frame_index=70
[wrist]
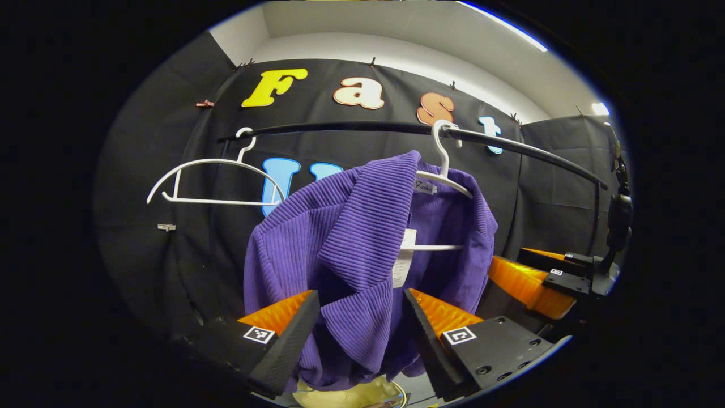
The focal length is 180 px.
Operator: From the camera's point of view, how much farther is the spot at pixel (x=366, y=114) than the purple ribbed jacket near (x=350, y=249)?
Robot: 22.5 in
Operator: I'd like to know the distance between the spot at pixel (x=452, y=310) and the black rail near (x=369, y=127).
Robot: 10.3 in
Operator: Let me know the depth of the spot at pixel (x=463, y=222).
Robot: 9.4 in
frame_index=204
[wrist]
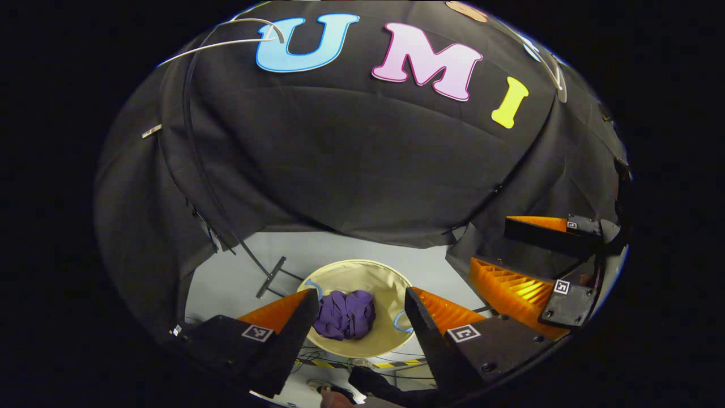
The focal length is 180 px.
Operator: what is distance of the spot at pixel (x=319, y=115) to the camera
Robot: 17.0 in
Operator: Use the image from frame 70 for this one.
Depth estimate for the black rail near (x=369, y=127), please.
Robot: 9.4 in
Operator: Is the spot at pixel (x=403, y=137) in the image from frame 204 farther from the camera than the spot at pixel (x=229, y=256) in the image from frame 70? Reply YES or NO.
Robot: NO
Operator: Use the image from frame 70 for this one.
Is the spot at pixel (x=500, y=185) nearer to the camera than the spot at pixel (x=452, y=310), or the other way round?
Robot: the spot at pixel (x=452, y=310)
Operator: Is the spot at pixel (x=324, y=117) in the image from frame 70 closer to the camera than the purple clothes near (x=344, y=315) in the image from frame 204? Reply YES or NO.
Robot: NO
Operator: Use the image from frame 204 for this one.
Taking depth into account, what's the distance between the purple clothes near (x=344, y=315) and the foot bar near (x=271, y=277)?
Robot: 14.8 in
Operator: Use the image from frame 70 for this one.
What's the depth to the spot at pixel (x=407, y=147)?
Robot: 28.3 in
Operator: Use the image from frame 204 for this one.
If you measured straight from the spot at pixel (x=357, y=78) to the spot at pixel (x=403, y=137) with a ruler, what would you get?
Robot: 9.2 in
